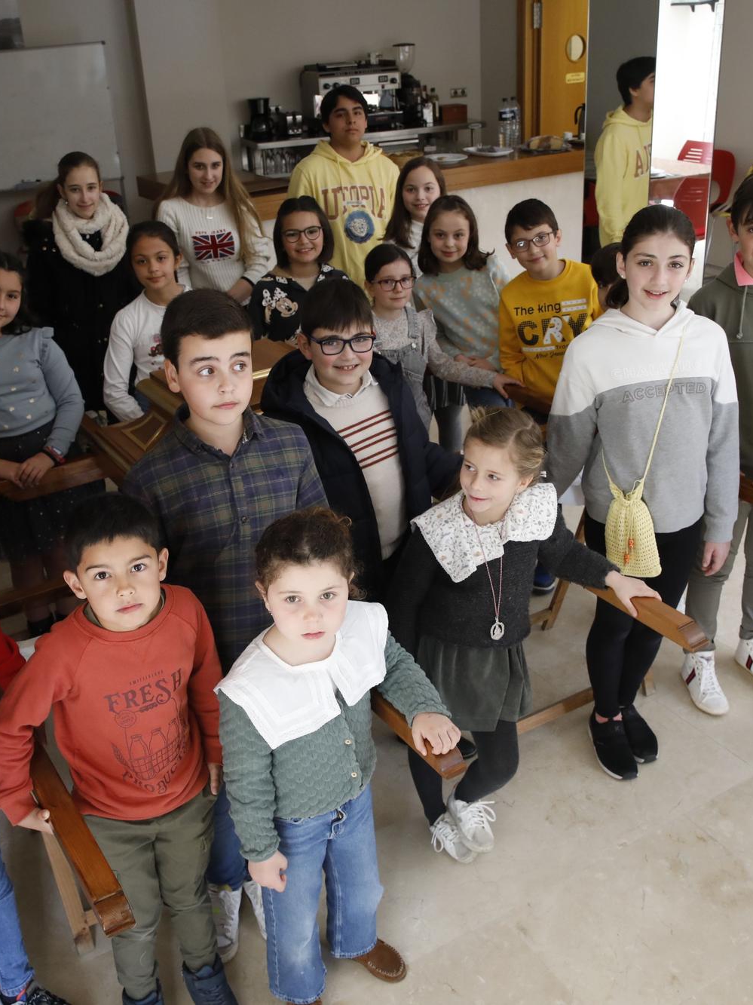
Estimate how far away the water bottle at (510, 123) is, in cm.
622.3
